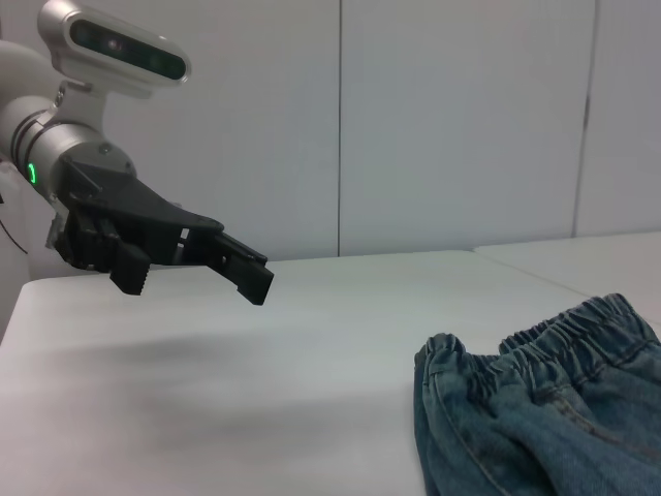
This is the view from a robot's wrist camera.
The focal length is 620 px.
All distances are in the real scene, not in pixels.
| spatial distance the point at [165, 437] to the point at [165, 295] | 0.311 m |
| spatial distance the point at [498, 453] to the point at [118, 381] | 0.284 m |
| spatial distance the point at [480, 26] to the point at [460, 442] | 0.643 m |
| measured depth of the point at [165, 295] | 0.694 m |
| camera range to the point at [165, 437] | 0.401 m |
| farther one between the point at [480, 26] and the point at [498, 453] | the point at [480, 26] |
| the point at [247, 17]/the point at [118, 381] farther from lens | the point at [247, 17] |
